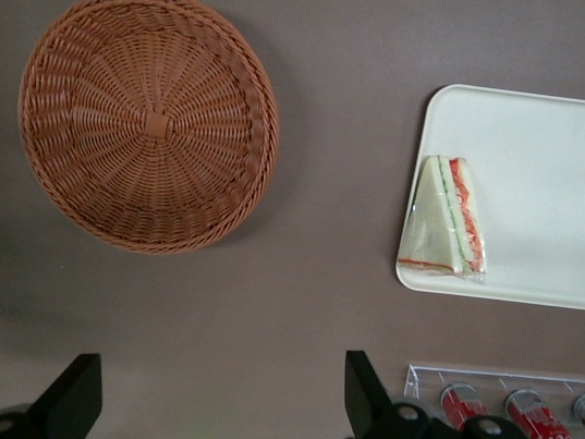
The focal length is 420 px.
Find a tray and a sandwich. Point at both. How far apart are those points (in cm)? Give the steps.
Tray: at (555, 196), depth: about 53.2 cm
Sandwich: at (445, 218), depth: about 46.7 cm
Gap in the image plane: about 16.6 cm
Depth gap = 53.2 - 46.7 = 6.5 cm
Total distance = sqrt(gap in the image plane^2 + depth gap^2) = sqrt(16.6^2 + 6.5^2) = 17.8 cm
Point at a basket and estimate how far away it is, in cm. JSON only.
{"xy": [149, 119], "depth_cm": 50.2}
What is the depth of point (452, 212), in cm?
47.1
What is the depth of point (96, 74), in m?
0.49
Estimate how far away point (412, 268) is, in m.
0.54
